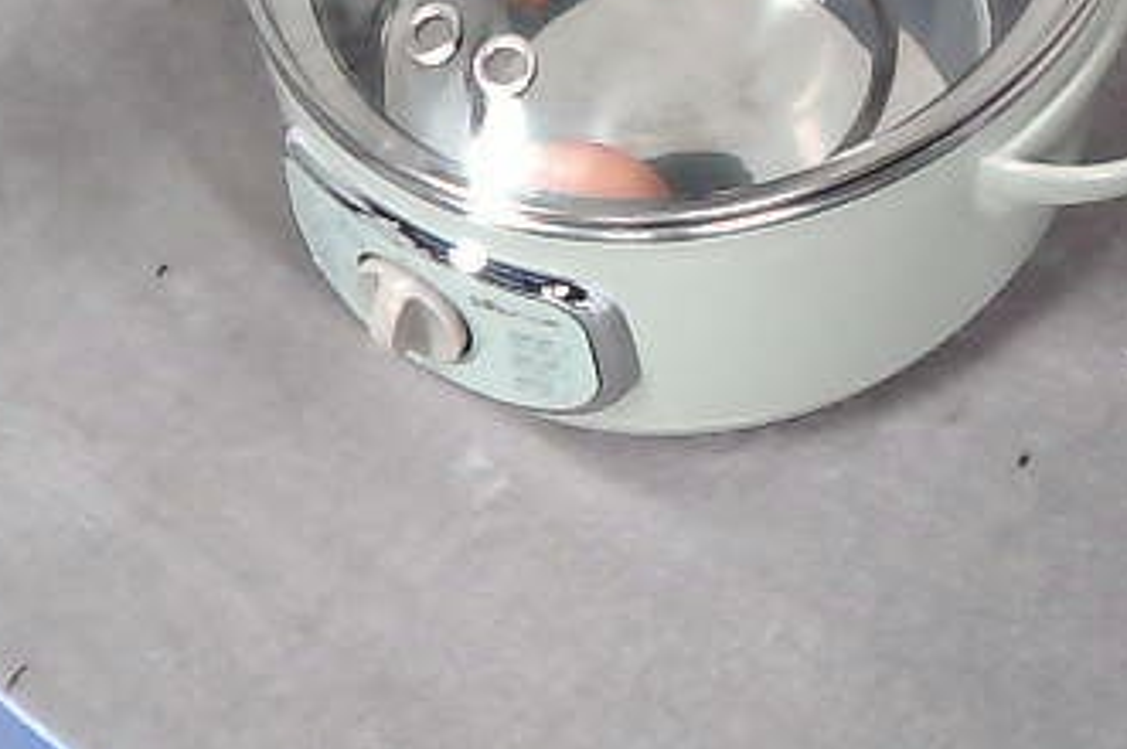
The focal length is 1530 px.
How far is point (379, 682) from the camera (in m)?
0.487
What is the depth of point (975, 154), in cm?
37.2
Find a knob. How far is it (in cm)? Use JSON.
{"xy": [410, 314], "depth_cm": 42.8}
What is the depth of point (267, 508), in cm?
51.8
